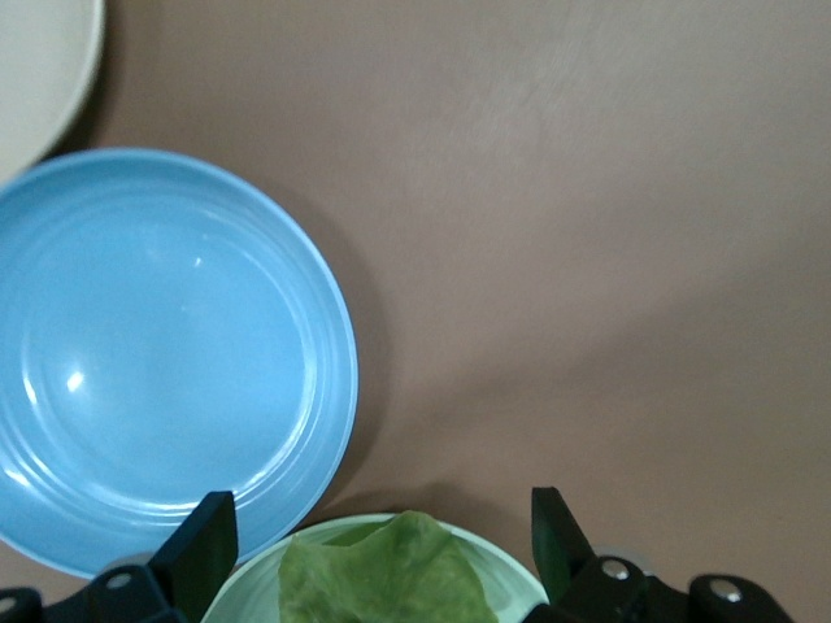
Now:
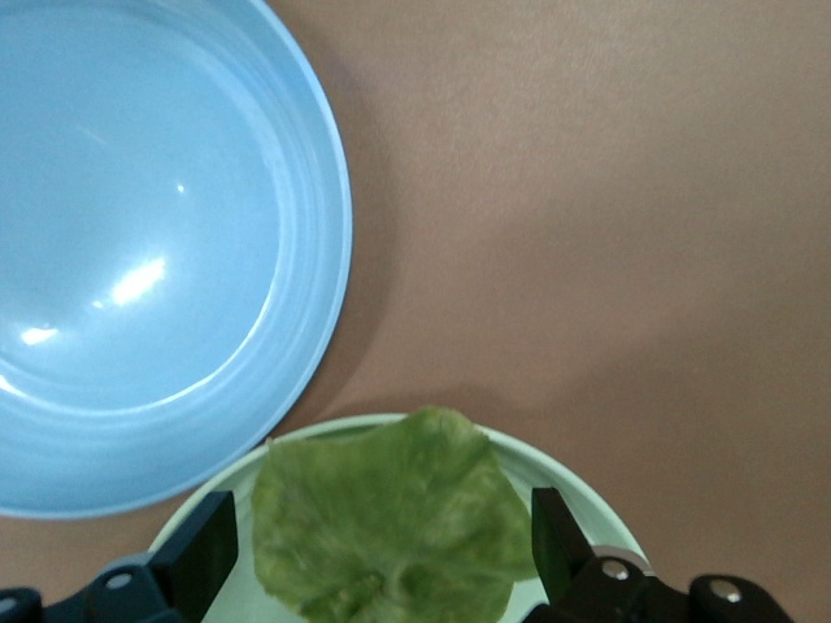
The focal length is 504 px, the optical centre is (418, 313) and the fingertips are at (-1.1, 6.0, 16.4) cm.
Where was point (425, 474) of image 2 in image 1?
[405, 559]
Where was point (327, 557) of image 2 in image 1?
[334, 615]
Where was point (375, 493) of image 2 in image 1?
[369, 578]
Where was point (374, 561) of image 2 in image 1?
[368, 620]
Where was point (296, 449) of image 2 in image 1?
[313, 546]
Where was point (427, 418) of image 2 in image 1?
[407, 520]
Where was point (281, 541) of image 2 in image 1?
[300, 602]
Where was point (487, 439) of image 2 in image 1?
[450, 533]
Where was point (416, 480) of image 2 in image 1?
[398, 564]
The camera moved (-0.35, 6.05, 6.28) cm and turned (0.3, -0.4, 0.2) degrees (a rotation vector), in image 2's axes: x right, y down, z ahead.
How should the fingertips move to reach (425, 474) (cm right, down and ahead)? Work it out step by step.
Match in image 1: (405, 559)
Lens distortion: small
Corrected for the turn = (405, 559) rotated by (-0.3, 0.4, -0.2) degrees = (409, 562)
Disparity in y = 562 - 474 = 88 px
Pixels from centre = 562 - 313 = 249 px
Depth = (focal length × move down - pixels from centre × move ahead) / disparity = (504 × 6.05 - 249 × 6.28) / 88 = (3049.2 - 1563.72) / 88 = 1485.48 / 88 = 16.9 cm
Right of the camera = (x - centre x) × depth / focal length = (425 - 418) × 16.9 / 504 = 0.2 cm
Down from the camera = (y - centre y) × depth / focal length = (474 - 313) × 16.9 / 504 = 5.4 cm
Offset = (right, down, depth) - fingertips = (0.2, 5.4, 16.9) - (-1.1, 6.0, 16.4) = (1.3, -0.6, 0.5) cm
Is that point where the fingertips would close? maybe
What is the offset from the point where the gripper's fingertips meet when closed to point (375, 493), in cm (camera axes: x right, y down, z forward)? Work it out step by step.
Match in image 1: (369, 578)
Lens distortion: small
Corrected for the turn = (369, 578) rotated by (-0.3, 0.4, -0.2) degrees = (373, 581)
Disparity in y = 581 - 493 = 88 px
Pixels from centre = 581 - 313 = 268 px
Depth = (focal length × move down - pixels from centre × move ahead) / disparity = (504 × 6.05 - 268 × 6.28) / 88 = (3049.2 - 1683.04) / 88 = 1366.16 / 88 = 15.5 cm
Right of the camera = (x - centre x) × depth / focal length = (375 - 418) × 15.5 / 504 = -1.3 cm
Down from the camera = (y - centre y) × depth / focal length = (493 - 313) × 15.5 / 504 = 5.5 cm
Offset = (right, down, depth) - fingertips = (-1.3, 5.5, 15.5) - (-1.1, 6.0, 16.4) = (-0.2, -0.5, -0.9) cm
Is that point where the fingertips would close? yes
